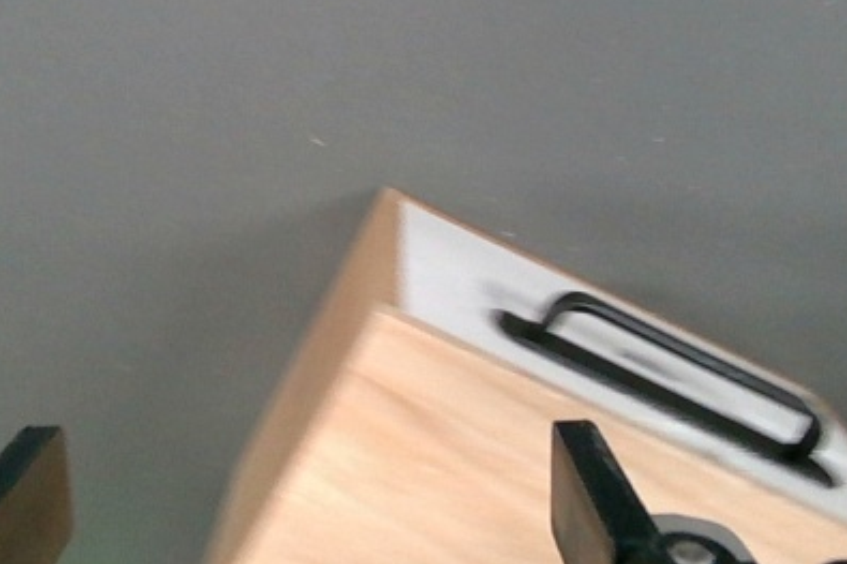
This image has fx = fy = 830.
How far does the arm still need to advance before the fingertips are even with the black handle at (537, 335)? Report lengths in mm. The black handle at (537, 335) is 255 mm ahead.
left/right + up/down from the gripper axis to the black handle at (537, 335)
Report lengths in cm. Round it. Move the gripper 10 cm right and 5 cm down.
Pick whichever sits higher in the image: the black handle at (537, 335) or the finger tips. In the image, the black handle at (537, 335) appears higher than the finger tips.
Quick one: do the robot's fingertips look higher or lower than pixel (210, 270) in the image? The robot's fingertips are lower in the image.
